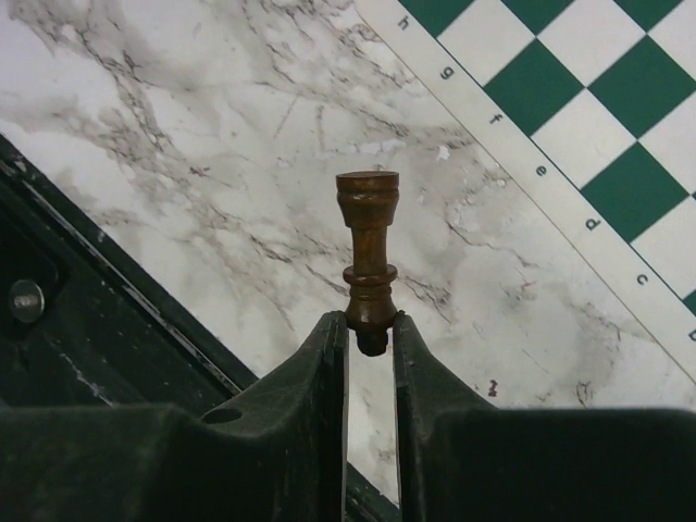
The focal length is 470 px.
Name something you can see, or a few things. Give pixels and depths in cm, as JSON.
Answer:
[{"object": "board", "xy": [686, 163], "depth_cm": 21.7}]

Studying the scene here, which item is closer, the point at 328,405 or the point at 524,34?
the point at 328,405

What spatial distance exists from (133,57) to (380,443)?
29.0 centimetres

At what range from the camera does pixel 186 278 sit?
31.2 cm

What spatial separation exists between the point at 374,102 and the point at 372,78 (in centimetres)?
1.3

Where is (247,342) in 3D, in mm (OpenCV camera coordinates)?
(-62, 51, 301)

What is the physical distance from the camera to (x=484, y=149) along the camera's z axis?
0.812 ft

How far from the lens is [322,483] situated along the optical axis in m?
0.08

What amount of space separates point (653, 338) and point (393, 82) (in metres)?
0.19

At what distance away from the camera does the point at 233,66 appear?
0.967 feet

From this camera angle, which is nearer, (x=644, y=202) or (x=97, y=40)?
(x=644, y=202)

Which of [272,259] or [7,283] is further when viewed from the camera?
[7,283]

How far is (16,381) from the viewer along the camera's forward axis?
35.8 cm

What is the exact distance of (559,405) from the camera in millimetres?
242

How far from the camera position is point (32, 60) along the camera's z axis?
34.4cm

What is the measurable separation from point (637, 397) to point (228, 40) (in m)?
0.31

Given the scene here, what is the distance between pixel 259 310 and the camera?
0.30m

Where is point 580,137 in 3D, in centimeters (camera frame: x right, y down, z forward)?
(11.9, -6.3, 23.2)
